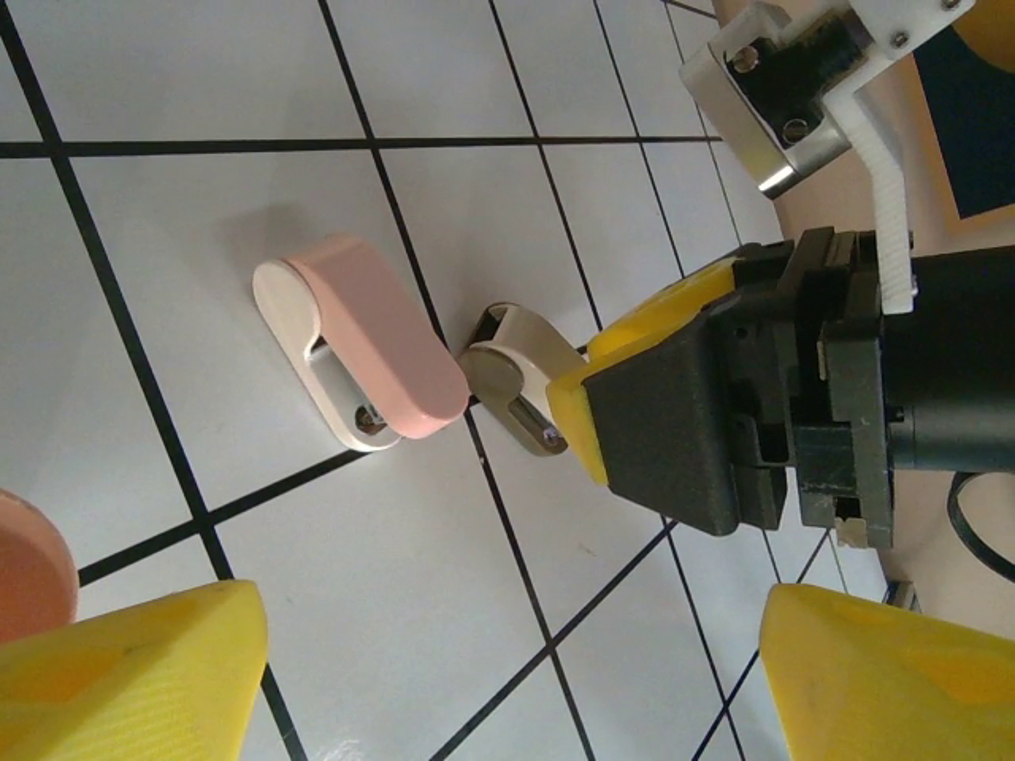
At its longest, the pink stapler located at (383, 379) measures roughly 5.9cm.
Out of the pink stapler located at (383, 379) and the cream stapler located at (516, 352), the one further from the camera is the cream stapler.
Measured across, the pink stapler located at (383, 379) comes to 4.2cm.
